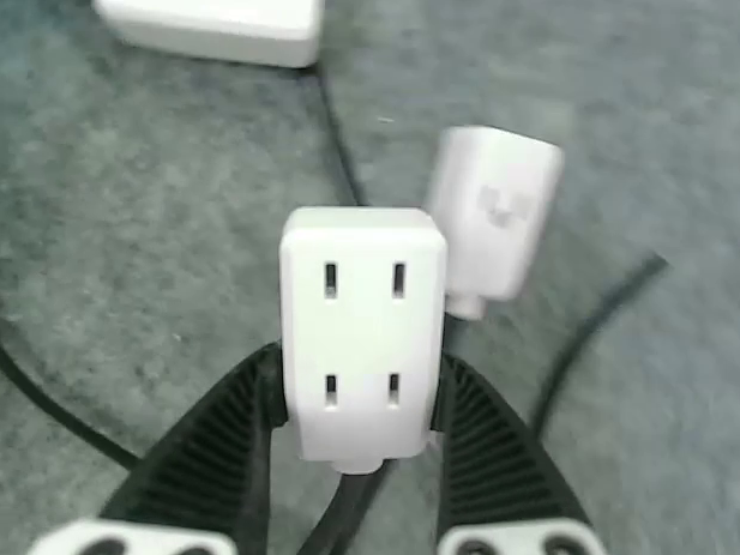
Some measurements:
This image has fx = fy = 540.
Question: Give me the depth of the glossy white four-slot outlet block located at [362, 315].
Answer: 11.0 cm.

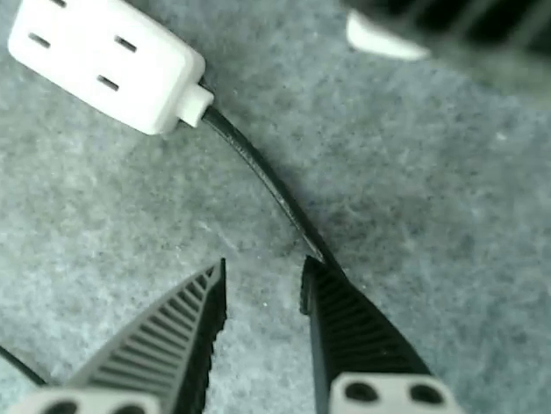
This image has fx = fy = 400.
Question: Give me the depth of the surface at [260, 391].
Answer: 13.7 cm.

